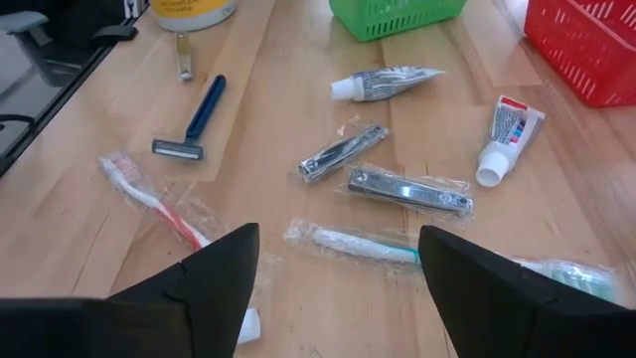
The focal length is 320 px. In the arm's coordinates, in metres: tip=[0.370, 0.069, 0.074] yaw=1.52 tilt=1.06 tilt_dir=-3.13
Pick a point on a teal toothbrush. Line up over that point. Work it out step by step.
Teal toothbrush: pixel (363, 245)
Going straight down, the gripper lands at: (352, 317)
Error right in the picture ≈ 0.010 m
Error up in the picture ≈ 0.040 m
Picture right, in the arm's axes = (cos(yaw), sin(yaw)) = (cos(1.52), sin(1.52)) = (0.051, 0.999)
Picture up, in the arm's axes = (-sin(yaw), cos(yaw)) = (-0.999, 0.051)
Move = error right × picture right + error up × picture up = 0.010 × (0.051, 0.999) + 0.040 × (-0.999, 0.051) = (-0.039, 0.012) m
New position = tip + move = (0.370, 0.069) + (-0.039, 0.012) = (0.331, 0.081) m
Length of the move = √((-0.039)² + 0.012²) = 0.041 m
Lined up already (within 0.02 m)? 0.041 ≥ 0.02, so no
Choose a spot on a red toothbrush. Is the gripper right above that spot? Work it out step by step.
Red toothbrush: pixel (160, 205)
Going straight down, the gripper lands at: (352, 317)
Error right in the picture ≈ -0.130 m
Error up in the picture ≈ 0.079 m
Picture right, in the arm's axes = (cos(yaw), sin(yaw)) = (cos(1.52), sin(1.52)) = (0.051, 0.999)
Picture up, in the arm's axes = (-sin(yaw), cos(yaw)) = (-0.999, 0.051)
Move = error right × picture right + error up × picture up = -0.130 × (0.051, 0.999) + 0.079 × (-0.999, 0.051) = (-0.086, -0.126) m
New position = tip + move = (0.370, 0.069) + (-0.086, -0.126) = (0.284, -0.057) m
Length of the move = √((-0.086)² + (-0.126)²) = 0.153 m
Lined up (within 0.02 m)? 0.153 ≥ 0.02, so no
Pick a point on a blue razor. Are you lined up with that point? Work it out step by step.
Blue razor: pixel (196, 122)
Going straight down, the gripper lands at: (352, 317)
Error right in the picture ≈ -0.124 m
Error up in the picture ≈ 0.165 m
Picture right, in the arm's axes = (cos(yaw), sin(yaw)) = (cos(1.52), sin(1.52)) = (0.051, 0.999)
Picture up, in the arm's axes = (-sin(yaw), cos(yaw)) = (-0.999, 0.051)
Move = error right × picture right + error up × picture up = -0.124 × (0.051, 0.999) + 0.165 × (-0.999, 0.051) = (-0.171, -0.115) m
New position = tip + move = (0.370, 0.069) + (-0.171, -0.115) = (0.199, -0.046) m
Length of the move = √((-0.171)² + (-0.115)²) = 0.206 m
Lined up (within 0.02 m)? 0.206 ≥ 0.02, so no
